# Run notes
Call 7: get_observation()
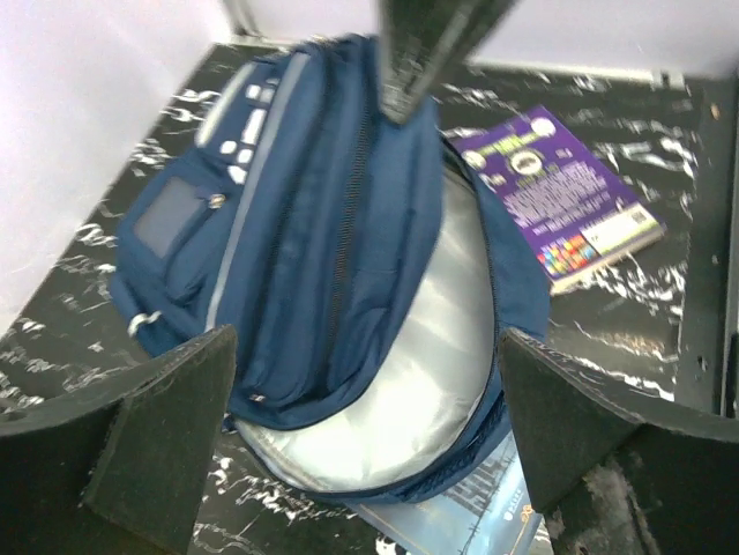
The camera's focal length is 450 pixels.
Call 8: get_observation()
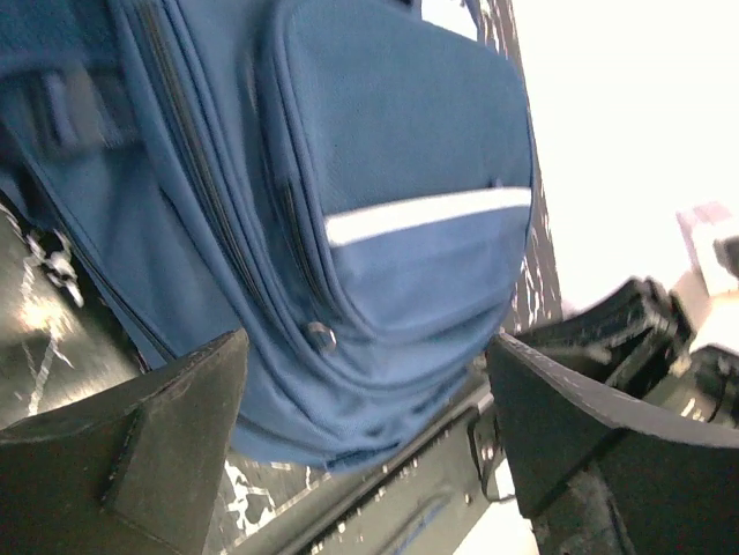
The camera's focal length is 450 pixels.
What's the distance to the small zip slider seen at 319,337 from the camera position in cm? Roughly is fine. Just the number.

20

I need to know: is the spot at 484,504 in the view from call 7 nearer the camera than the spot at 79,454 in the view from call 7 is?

no

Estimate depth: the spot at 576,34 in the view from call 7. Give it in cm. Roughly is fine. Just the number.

58

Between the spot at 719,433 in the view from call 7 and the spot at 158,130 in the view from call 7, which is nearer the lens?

spot at 719,433 in the view from call 7

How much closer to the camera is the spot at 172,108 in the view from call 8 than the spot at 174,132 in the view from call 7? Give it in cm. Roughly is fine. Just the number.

49

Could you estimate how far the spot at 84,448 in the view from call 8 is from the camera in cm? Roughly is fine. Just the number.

6

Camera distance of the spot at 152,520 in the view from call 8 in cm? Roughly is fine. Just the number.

9

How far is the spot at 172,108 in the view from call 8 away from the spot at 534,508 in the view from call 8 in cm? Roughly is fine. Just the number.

17

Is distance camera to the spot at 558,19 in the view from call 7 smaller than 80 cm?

yes

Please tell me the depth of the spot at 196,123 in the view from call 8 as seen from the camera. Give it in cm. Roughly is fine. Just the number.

16

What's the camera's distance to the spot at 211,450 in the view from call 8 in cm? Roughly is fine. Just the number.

12

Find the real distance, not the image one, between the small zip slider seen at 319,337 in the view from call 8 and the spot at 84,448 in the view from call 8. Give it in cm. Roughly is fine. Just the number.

14

